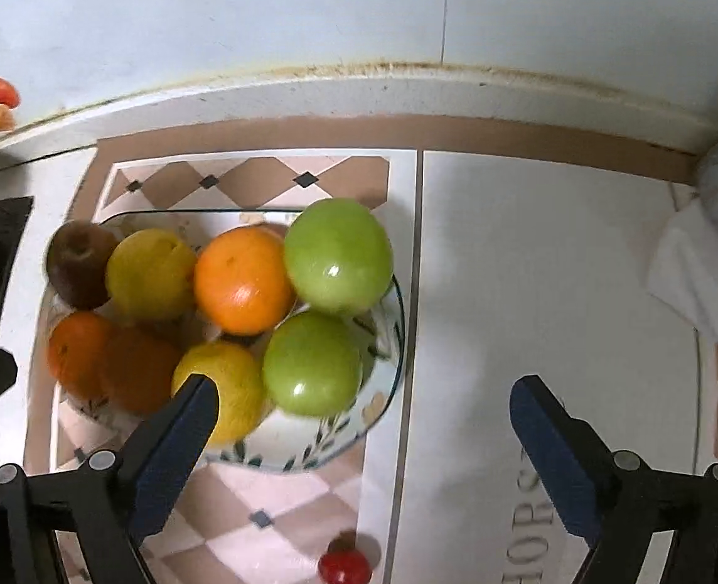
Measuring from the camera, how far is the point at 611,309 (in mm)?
227

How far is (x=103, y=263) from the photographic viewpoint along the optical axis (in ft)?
0.73

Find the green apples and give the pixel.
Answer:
(312, 363)

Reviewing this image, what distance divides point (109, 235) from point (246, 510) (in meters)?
0.21

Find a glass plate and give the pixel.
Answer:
[378,407]

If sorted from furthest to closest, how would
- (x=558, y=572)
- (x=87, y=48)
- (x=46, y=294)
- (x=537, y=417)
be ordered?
1. (x=46, y=294)
2. (x=87, y=48)
3. (x=558, y=572)
4. (x=537, y=417)

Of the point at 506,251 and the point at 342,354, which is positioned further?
the point at 506,251

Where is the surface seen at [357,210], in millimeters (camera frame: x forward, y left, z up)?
(188, 1, 40)

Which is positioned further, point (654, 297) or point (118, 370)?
point (654, 297)

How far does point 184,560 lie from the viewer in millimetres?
209

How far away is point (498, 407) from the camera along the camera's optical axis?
22.0cm

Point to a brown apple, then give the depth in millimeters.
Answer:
(77,263), 210 millimeters

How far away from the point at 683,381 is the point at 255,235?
31.0 centimetres

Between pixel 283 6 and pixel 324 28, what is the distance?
0.110 ft

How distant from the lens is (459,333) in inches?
9.28

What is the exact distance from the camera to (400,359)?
0.675 ft

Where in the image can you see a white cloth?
(698, 272)

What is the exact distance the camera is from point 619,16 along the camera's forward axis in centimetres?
16.0

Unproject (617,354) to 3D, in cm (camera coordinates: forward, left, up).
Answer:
(21.8, -17.4, -4.5)

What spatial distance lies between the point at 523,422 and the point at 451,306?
14.3 cm

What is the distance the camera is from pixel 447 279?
24.6 centimetres
